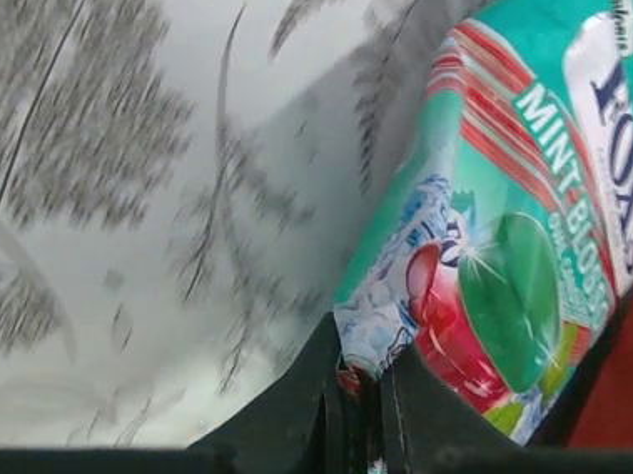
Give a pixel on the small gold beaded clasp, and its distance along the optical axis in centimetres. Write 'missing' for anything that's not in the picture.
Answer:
missing
